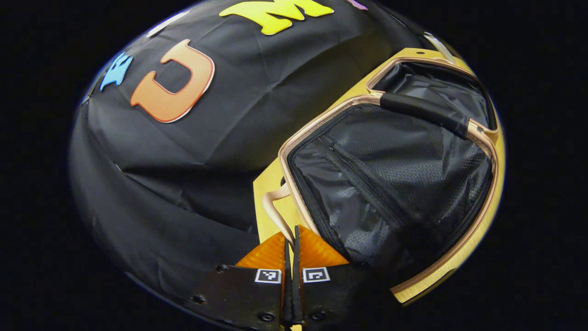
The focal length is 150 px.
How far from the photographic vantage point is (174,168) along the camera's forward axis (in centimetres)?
34.3

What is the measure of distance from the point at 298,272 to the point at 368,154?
0.18 meters

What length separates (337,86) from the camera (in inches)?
14.20

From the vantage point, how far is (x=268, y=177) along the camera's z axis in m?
0.41

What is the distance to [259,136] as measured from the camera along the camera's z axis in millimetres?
390

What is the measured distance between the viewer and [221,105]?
12.56 inches

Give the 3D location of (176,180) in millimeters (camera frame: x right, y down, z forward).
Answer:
(-387, 50, 365)

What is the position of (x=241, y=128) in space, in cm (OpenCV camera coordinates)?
(-13.9, -11.9, 36.4)

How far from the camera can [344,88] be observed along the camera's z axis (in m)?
0.37

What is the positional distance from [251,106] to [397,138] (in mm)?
339

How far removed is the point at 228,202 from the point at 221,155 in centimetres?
20.4

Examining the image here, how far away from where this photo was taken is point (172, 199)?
35.2 cm

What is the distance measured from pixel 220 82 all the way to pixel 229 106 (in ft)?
0.28

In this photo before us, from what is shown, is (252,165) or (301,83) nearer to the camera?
(301,83)

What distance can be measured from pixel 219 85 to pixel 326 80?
0.30 m

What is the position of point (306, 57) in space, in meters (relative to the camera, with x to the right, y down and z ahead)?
(0.036, -0.346, 0.295)

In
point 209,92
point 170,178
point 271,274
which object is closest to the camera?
point 271,274

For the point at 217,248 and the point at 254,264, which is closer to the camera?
the point at 254,264

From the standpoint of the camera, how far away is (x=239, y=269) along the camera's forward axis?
0.199 ft

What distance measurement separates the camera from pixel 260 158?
42.6 cm

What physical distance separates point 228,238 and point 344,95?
25.58 inches

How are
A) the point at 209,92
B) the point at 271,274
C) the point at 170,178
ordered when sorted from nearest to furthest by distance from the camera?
the point at 271,274 < the point at 209,92 < the point at 170,178

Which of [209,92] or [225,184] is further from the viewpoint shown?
[225,184]
